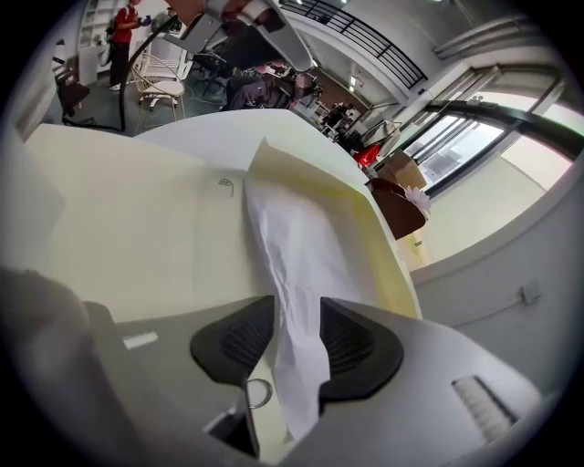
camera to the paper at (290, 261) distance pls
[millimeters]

137 mm

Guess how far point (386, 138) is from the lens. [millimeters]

2063 mm

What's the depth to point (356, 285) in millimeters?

163 mm

